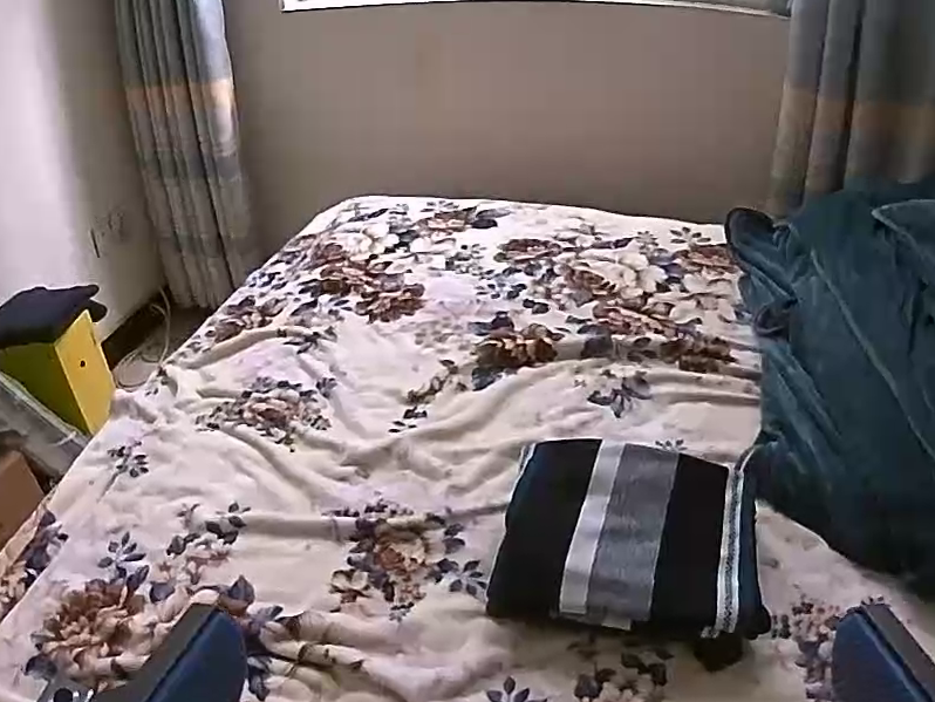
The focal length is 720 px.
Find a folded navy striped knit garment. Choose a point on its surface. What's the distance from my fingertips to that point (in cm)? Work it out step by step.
Where the fingertips would meet: pixel (521, 582), depth ~ 13.1 cm
Folded navy striped knit garment: pixel (628, 540), depth ~ 73.6 cm
Ahead = object depth - fingertip depth = 73.6 - 13.1 = 60.5 cm
Right of the fingertips ~ 11.2 cm
Down from the fingertips ~ 11.7 cm
Total distance = sqrt(ahead**2 + right**2 + down**2) = sqrt(60.5**2 + 11.2**2 + 11.7**2) = 62.6 cm
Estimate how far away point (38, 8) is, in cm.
135.2
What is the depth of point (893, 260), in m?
1.018
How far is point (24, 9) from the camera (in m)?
1.313
